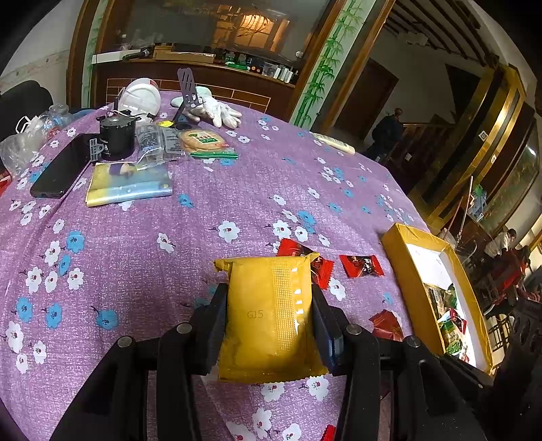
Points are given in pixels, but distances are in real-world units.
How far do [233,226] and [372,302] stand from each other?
189mm

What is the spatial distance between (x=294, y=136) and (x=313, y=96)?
88.8 centimetres

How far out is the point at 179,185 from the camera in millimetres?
234

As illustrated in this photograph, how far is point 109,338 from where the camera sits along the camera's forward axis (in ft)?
0.350

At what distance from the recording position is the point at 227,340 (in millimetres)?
94

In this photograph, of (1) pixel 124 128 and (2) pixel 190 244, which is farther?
(1) pixel 124 128

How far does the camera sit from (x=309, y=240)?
249 mm

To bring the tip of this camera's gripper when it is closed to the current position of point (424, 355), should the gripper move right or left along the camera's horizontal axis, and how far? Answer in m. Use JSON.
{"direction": "right", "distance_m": 0.061}

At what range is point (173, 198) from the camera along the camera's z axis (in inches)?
8.57

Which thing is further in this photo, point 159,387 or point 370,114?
point 370,114

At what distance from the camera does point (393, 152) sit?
9.043ft

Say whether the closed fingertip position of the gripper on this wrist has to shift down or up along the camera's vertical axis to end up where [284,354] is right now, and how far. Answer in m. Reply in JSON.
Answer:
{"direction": "down", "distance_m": 0.024}

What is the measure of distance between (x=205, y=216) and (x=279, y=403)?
0.628ft

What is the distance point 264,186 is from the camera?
29.5 centimetres

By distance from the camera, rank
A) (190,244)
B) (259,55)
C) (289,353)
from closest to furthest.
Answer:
(289,353), (190,244), (259,55)

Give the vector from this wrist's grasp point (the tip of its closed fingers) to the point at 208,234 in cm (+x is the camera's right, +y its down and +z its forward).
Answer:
(-5.9, -3.5, 7.3)

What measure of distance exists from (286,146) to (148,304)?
40.3cm

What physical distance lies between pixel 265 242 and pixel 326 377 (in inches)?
5.89

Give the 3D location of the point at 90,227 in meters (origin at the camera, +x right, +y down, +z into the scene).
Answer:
(-0.178, -0.007, 0.153)

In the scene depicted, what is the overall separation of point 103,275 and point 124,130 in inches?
7.98

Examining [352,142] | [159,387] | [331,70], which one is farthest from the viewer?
[352,142]

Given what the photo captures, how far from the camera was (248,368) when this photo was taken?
89 millimetres

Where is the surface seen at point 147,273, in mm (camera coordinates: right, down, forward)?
(-103, 34, 154)

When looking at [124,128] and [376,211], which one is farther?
[376,211]

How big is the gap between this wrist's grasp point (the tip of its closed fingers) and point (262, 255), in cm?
8.0

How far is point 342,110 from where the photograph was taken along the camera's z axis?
12.739 ft

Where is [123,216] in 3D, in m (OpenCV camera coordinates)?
(-0.149, -0.018, 0.178)
